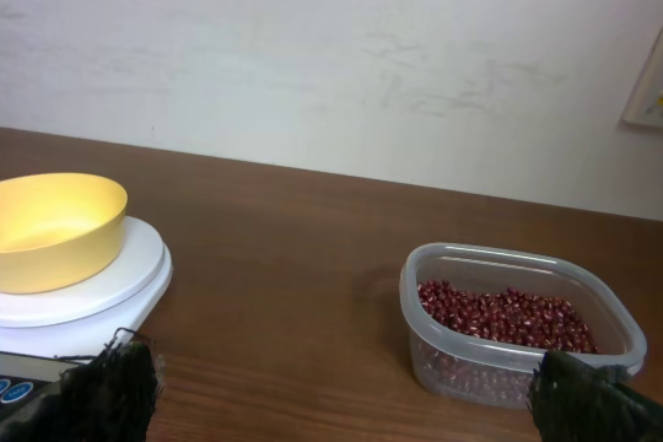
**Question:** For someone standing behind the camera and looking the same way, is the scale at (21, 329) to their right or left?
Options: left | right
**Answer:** left

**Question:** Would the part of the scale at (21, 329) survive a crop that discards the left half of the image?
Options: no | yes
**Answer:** no

